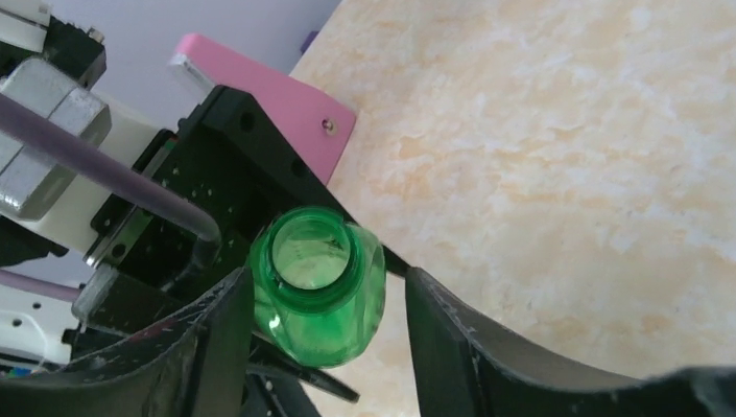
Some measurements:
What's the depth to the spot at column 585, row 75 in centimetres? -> 37.4
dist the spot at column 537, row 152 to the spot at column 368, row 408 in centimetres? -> 24.5
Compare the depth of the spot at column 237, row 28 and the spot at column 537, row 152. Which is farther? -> spot at column 237, row 28
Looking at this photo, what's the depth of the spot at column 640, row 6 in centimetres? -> 37.1
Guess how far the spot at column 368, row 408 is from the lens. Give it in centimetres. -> 35.8
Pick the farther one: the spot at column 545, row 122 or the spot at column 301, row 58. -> spot at column 301, row 58
